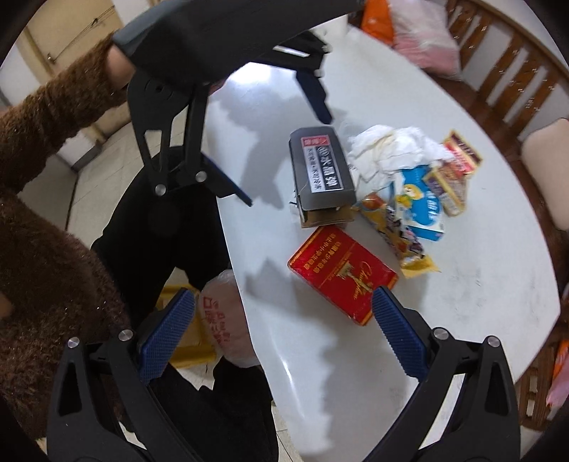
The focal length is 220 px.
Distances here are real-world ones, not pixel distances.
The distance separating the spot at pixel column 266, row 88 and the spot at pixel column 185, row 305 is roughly 14.0 in.
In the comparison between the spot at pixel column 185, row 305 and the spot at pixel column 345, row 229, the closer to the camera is the spot at pixel column 185, row 305.
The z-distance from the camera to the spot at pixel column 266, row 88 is 12.6 in.
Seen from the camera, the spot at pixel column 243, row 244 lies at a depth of 8.7 in.
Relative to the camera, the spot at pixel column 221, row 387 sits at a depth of 15.9 in.
